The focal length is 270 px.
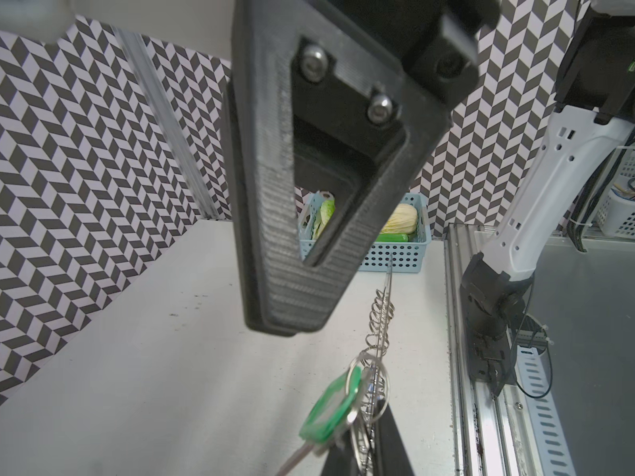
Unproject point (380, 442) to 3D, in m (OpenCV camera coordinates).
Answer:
(0.017, 0.052, 0.067)

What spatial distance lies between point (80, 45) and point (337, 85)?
689 millimetres

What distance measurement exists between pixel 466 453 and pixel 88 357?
2.076ft

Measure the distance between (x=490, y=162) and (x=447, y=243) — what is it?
0.191 meters

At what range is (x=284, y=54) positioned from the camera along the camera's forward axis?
2.72 inches

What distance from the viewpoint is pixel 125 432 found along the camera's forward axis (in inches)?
16.03

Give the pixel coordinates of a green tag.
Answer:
(331, 405)

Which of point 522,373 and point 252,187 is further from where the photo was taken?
point 522,373

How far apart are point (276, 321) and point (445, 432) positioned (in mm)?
397

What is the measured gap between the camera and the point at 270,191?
0.066m

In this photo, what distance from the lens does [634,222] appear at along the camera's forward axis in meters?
0.490

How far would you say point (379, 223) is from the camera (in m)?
0.082

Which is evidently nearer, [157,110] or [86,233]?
[86,233]

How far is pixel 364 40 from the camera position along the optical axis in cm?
8.0

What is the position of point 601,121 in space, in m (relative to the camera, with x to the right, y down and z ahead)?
(0.279, -0.110, 0.232)

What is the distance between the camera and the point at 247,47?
6.7 cm

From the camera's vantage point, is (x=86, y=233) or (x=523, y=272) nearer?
(x=523, y=272)

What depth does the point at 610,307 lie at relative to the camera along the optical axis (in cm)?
41.3
